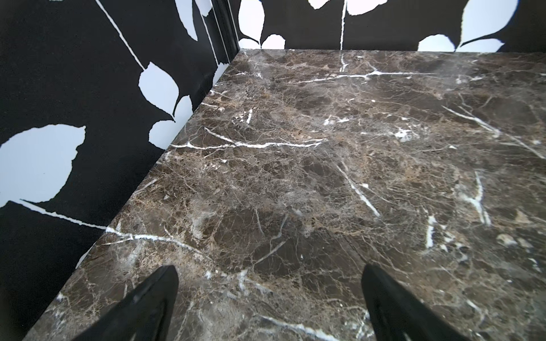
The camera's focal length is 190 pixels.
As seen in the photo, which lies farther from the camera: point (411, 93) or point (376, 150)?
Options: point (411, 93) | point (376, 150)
point (411, 93)
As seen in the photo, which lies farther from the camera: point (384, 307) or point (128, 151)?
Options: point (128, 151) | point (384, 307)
point (128, 151)
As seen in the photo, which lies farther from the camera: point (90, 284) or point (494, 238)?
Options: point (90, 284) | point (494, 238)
point (90, 284)
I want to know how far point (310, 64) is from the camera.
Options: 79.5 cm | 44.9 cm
44.9 cm
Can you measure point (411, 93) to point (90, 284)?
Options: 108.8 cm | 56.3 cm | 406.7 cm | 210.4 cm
56.3 cm
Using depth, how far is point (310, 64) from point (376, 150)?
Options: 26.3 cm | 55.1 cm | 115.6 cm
26.3 cm
